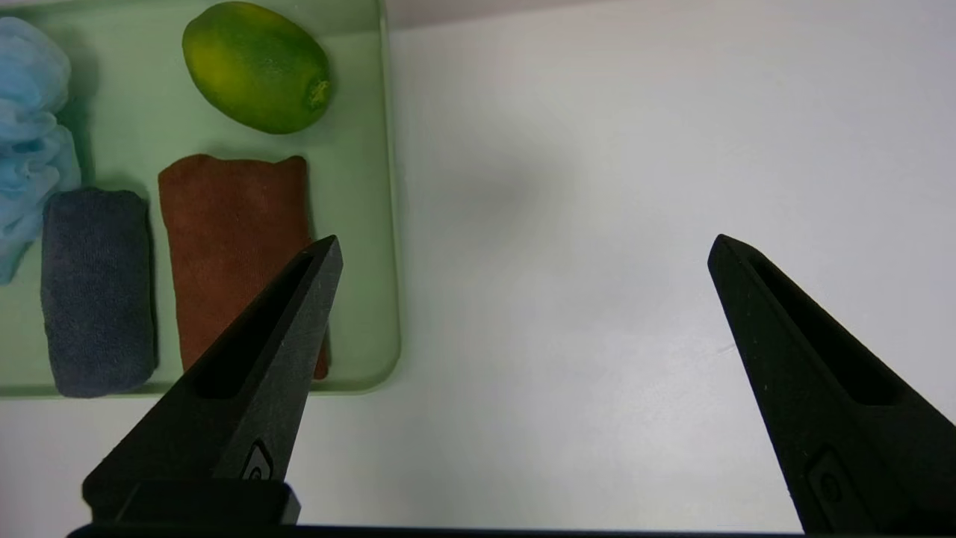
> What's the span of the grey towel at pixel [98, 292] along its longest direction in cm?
12.8 cm.
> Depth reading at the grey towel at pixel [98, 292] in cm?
28.8 cm.
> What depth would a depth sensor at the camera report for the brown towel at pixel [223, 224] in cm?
26.9 cm.
